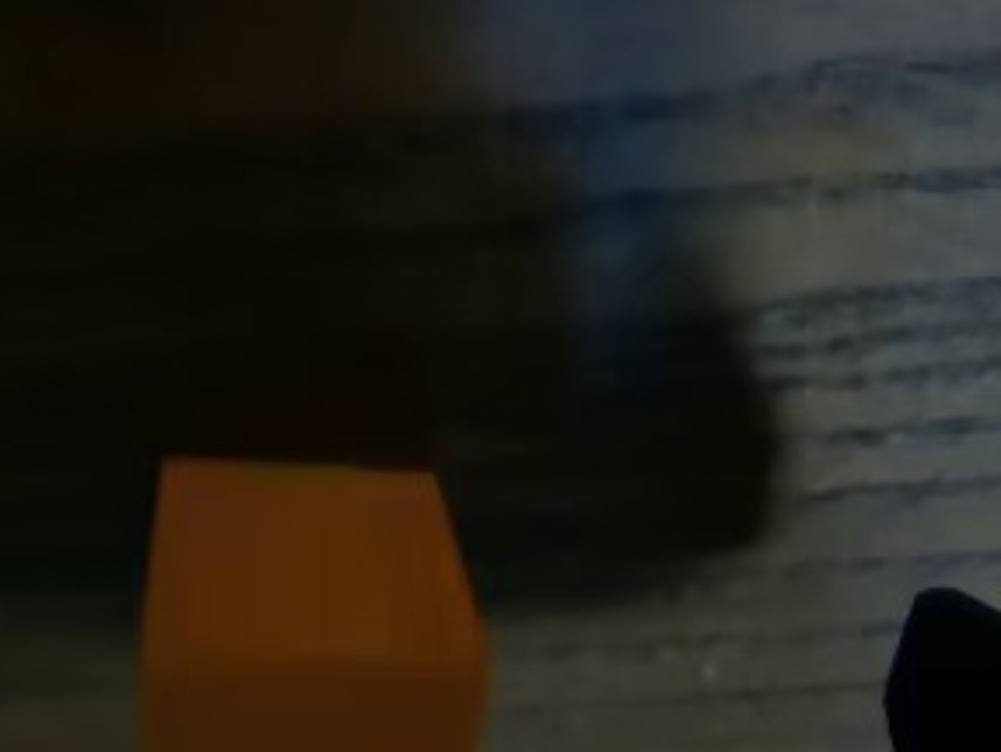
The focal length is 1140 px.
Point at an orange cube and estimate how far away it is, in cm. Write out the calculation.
Location: (313, 659)
Opposite edges: (146, 660), (486, 672)
Size in the image = sqrt((486 - 146)^2 + (672 - 660)^2) = 340 px
Actual size ≈ 2.4 cm
Distance from the camera = focal length * actual size / size in the image = 1140 * 2.4 / 340 = 8.0 cm
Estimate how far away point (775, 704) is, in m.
0.118
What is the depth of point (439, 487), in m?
0.106
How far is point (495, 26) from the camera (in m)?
0.092
